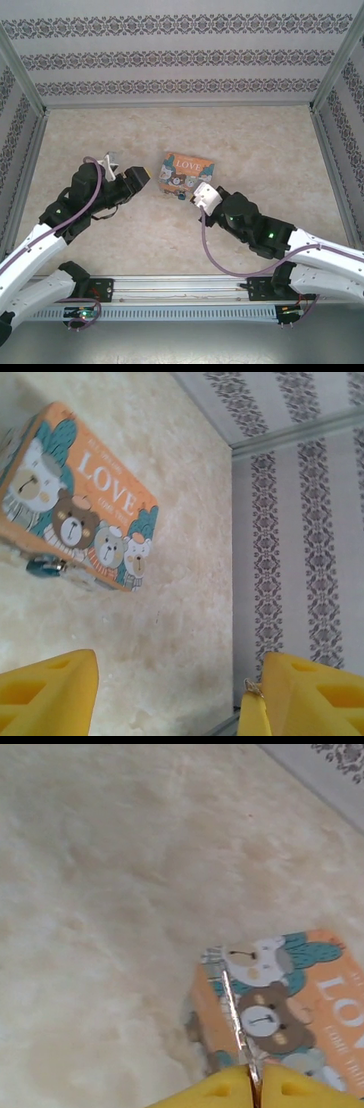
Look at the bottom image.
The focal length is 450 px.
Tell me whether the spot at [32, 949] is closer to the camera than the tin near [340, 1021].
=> no
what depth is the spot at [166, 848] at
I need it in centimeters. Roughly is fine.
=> ~50 cm
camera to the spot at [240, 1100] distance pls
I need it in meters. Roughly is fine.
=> ~0.08 m
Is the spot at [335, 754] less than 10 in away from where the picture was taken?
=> no
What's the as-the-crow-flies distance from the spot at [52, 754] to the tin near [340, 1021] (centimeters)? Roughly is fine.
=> ~46 cm
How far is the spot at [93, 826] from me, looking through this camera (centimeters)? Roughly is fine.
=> ~49 cm
